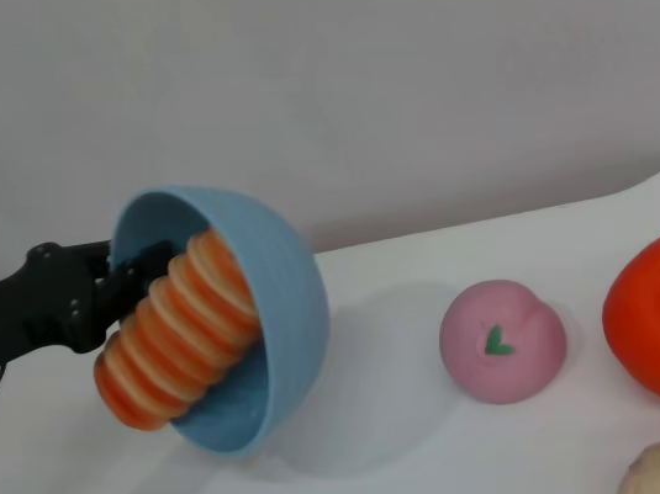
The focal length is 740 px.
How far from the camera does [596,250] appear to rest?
43.3cm

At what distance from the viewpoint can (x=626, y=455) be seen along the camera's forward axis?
1.082 ft

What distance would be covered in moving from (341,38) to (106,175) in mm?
301

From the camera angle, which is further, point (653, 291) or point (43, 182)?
point (43, 182)

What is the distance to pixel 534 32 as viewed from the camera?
1.426ft

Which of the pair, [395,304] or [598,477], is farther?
[395,304]

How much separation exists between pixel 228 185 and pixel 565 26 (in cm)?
30.9

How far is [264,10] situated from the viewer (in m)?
0.49

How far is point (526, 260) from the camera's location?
1.513 ft

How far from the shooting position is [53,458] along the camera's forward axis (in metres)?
0.62

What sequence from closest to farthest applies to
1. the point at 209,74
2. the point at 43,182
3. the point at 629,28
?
1. the point at 629,28
2. the point at 209,74
3. the point at 43,182

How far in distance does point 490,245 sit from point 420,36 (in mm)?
143

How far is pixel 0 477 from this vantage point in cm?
65.3

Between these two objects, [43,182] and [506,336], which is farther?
[43,182]

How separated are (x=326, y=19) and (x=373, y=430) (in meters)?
0.26

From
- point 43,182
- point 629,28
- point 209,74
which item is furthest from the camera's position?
point 43,182

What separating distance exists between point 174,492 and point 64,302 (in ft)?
0.56

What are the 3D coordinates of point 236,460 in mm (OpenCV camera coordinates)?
(-60, 137, 484)

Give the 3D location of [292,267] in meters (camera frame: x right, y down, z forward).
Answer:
(-0.019, 0.011, 0.378)

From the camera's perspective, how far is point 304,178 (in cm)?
59.2

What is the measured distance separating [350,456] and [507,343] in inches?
4.63

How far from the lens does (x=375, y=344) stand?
48.5 cm

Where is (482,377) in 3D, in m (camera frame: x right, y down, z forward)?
(0.077, 0.066, 0.377)
